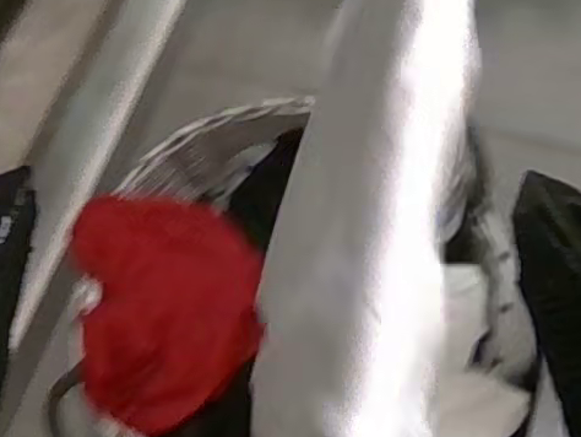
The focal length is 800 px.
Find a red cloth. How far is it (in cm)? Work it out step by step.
Location: (174, 329)
Edges: (165, 199), (169, 430)
Size in pixels = sqrt((169 - 165)^2 + (430 - 199)^2) = 231 px
Actual size: about 19.4 cm
Depth = focal length * actual size / size in pixels = 800 * 19.4 / 231 = 67.2 cm
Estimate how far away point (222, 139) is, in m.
0.77
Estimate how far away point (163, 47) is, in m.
1.16
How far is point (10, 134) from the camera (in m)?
0.86
